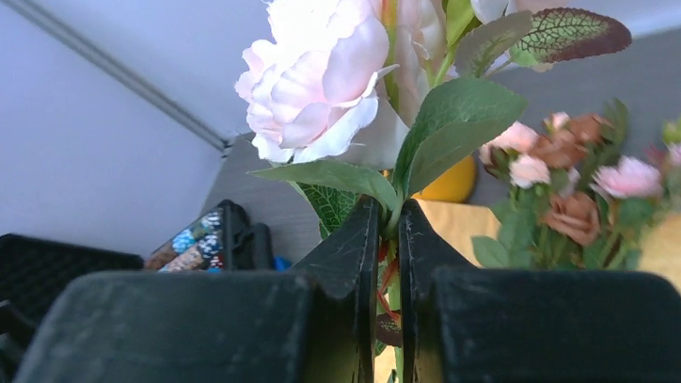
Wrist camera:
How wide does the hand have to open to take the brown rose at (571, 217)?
5.3 cm.
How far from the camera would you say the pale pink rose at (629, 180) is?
37.7 cm.
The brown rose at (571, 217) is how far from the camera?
38.2 cm.
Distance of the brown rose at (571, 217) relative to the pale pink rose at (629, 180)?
6.4 cm.
